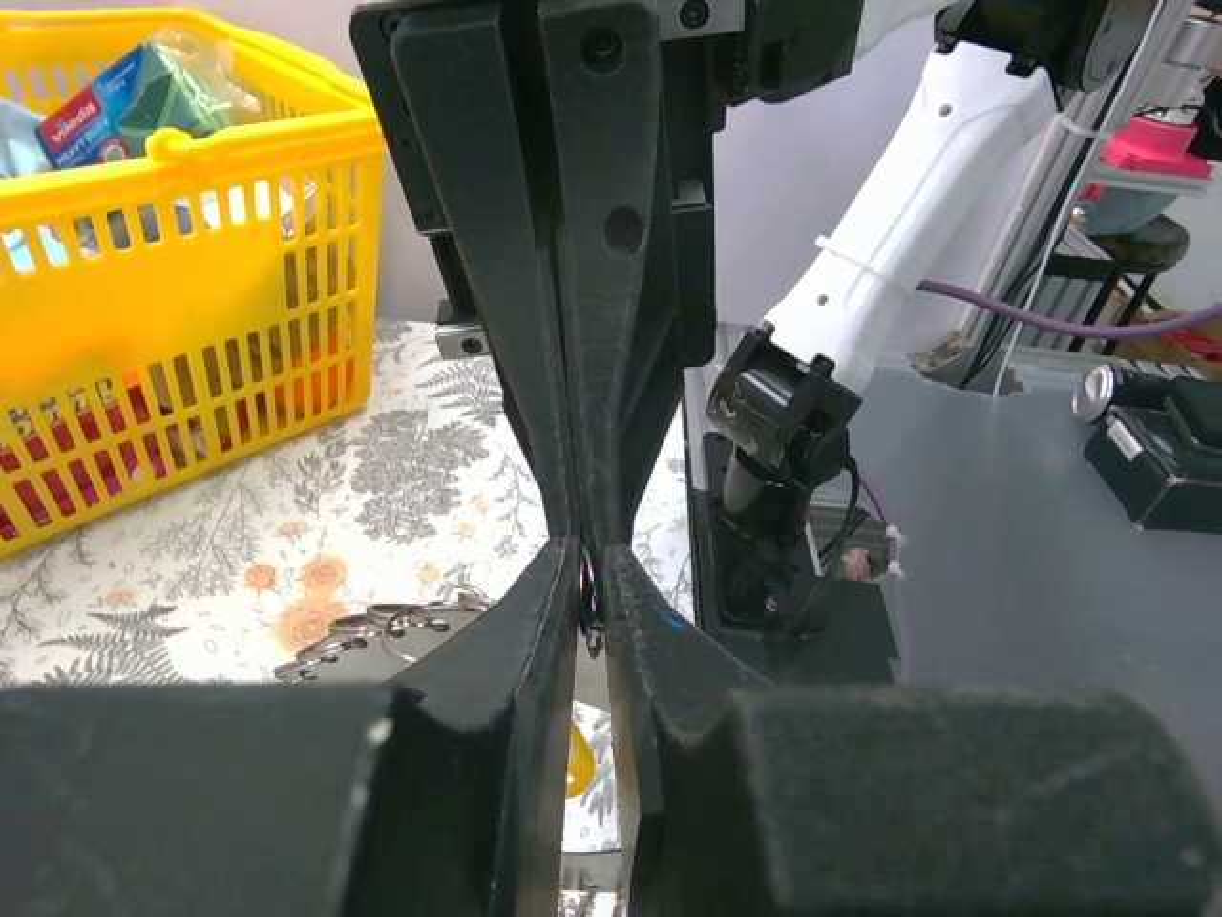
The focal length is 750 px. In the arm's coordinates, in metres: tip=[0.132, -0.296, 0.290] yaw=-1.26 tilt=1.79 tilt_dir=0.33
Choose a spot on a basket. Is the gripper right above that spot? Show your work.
Basket: at (188, 295)
Spot straight below the gripper: (587, 572)
Gap right in the image ≈ -0.237 m
Gap up in the image ≈ 0.304 m
Image right, in the arm's axes = (cos(yaw), sin(yaw)) = (cos(-1.26), sin(-1.26)) = (0.306, -0.952)
Image up, in the arm's axes = (-sin(yaw), cos(yaw)) = (0.952, 0.306)
Move = gap right × image right + gap up × image up = -0.237 × (0.306, -0.952) + 0.304 × (0.952, 0.306) = (0.217, 0.319) m
Goal = tip + move = (0.132, -0.296) + (0.217, 0.319) = (0.349, 0.023) m
Length of the move = √(0.217² + 0.319²) = 0.386 m
Lined up (within 0.02 m)? 0.386 ≥ 0.02, so no
